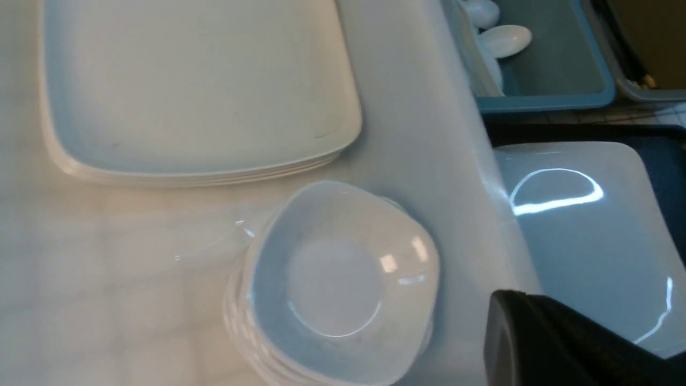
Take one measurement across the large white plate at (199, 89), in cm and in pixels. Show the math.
Real size ≈ 23.0 cm
Edges: (41, 90), (356, 90)
Size in pixels = 356 - 41 = 315 px
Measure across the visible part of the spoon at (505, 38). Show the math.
Real size ≈ 3.8 cm
Edges: (501, 25), (511, 55)
Size in pixels = √((511 - 501)² + (55 - 25)²) = 32 px
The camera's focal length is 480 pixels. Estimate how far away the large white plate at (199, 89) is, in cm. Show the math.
Depth = focal length · real size / size in pixels = 480 · 23.0 / 315 = 35.0 cm
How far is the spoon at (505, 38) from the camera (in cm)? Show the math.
Depth = focal length · real size / size in pixels = 480 · 3.8 / 32 = 57.0 cm
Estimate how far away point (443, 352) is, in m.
0.351
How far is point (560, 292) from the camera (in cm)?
47.3
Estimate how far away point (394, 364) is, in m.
0.313
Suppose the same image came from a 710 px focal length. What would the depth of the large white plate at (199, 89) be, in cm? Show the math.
Depth = focal length · real size / size in pixels = 710 · 23.0 / 315 = 51.8 cm
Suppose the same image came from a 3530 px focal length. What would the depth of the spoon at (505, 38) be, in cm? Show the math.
Depth = focal length · real size / size in pixels = 3530 · 3.8 / 32 = 419.2 cm
